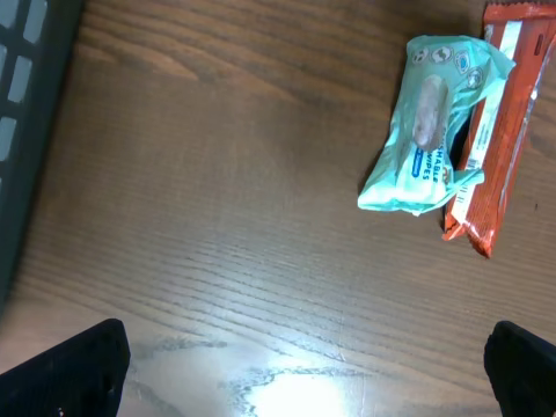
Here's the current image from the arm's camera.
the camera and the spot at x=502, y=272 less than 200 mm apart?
no
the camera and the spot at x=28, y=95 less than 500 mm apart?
yes
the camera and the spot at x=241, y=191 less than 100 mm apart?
no
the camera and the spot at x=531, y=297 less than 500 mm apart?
yes
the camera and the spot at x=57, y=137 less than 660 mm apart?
yes
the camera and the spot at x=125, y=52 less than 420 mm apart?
yes
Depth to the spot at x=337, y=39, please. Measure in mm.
262
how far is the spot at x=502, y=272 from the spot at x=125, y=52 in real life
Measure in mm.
313
